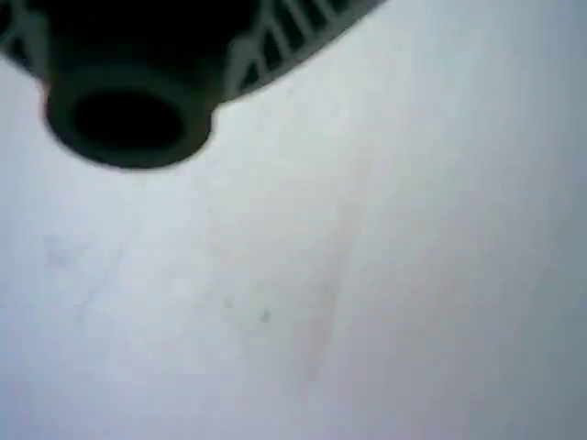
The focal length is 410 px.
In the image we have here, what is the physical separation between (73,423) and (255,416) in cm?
9.5

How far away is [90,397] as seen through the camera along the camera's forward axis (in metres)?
0.219

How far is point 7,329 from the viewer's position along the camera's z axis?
21.8 cm

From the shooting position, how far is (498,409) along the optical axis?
0.246 m

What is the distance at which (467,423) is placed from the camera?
24.3cm

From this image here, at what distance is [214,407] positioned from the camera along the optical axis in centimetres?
22.7

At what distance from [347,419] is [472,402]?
0.248ft

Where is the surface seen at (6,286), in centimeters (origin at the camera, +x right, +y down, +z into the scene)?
(-15.6, 3.5, 21.8)

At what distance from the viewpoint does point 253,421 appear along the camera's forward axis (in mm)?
230

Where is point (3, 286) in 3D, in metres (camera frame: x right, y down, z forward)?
(-0.158, 0.035, 0.218)

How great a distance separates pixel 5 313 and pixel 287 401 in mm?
158

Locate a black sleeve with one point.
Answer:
(129, 124)

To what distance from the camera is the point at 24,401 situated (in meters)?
0.216

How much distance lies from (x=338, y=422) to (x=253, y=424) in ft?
0.158

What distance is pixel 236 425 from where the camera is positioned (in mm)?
228
